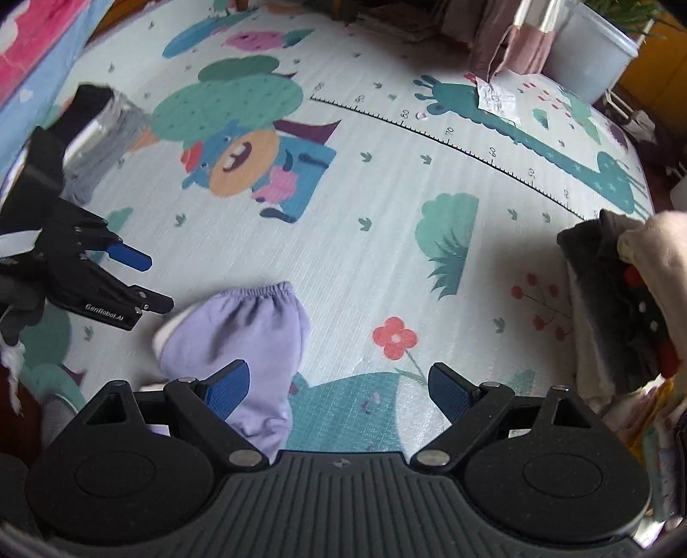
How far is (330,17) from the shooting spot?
2.459 ft

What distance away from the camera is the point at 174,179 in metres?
0.492

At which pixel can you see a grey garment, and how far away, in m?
[107, 142], 0.452 m

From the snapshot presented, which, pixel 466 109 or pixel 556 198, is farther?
pixel 466 109

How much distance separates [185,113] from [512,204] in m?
0.692

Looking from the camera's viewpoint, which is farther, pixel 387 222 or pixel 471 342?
pixel 387 222

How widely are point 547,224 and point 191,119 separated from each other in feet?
2.450

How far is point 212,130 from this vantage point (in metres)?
0.535

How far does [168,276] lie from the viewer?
43.1cm

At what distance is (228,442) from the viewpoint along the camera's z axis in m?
0.062

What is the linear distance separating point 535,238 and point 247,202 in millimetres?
508

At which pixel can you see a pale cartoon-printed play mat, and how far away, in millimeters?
(387,241), 474 millimeters

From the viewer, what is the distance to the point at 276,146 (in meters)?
0.525

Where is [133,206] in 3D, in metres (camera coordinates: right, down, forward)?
(-0.361, -0.150, 0.469)

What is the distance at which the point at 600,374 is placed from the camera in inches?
14.32

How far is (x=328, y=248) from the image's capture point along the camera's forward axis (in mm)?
463

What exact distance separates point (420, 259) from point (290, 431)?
303mm

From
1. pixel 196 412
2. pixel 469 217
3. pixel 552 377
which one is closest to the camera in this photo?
pixel 196 412

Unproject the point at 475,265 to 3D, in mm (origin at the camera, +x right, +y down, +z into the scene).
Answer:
(218, -41, 472)
